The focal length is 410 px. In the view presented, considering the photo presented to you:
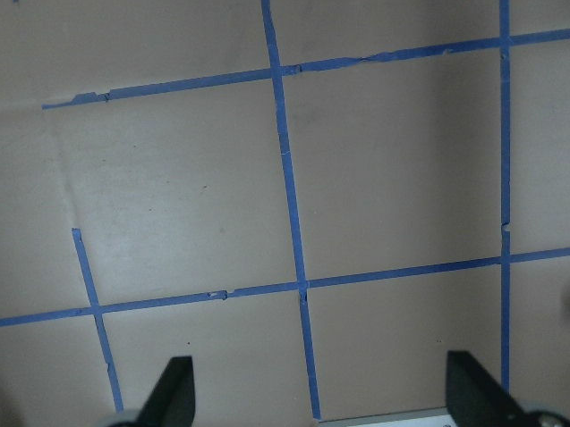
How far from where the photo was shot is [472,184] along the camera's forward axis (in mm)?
461

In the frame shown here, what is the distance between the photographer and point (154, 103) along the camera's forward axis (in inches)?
17.26

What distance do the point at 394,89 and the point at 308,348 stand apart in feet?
1.050

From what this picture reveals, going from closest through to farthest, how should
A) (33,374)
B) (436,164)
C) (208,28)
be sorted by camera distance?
(208,28)
(436,164)
(33,374)

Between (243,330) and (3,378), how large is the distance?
31.0cm

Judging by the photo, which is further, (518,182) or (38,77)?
(518,182)

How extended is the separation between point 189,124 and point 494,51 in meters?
0.329

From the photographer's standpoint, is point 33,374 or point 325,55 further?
point 33,374

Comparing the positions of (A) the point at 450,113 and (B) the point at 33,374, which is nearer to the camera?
(A) the point at 450,113

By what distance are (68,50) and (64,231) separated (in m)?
0.197

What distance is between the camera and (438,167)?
456mm

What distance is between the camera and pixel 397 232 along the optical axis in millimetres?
475

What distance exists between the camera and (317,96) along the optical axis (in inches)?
17.19

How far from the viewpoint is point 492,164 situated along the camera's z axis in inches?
17.93

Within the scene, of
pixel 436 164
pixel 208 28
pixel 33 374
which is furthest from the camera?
pixel 33 374

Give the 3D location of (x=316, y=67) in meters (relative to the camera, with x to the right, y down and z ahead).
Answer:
(0.033, -0.152, 0.430)

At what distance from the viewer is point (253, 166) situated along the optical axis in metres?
0.455

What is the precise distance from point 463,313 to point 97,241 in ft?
1.443

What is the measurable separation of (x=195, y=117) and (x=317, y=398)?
377mm

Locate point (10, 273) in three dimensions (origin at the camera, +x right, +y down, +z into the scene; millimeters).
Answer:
(-320, 70, 485)

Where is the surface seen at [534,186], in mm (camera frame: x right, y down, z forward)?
(281, -31, 461)

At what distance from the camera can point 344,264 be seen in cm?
48.4

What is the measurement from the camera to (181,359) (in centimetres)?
14.3
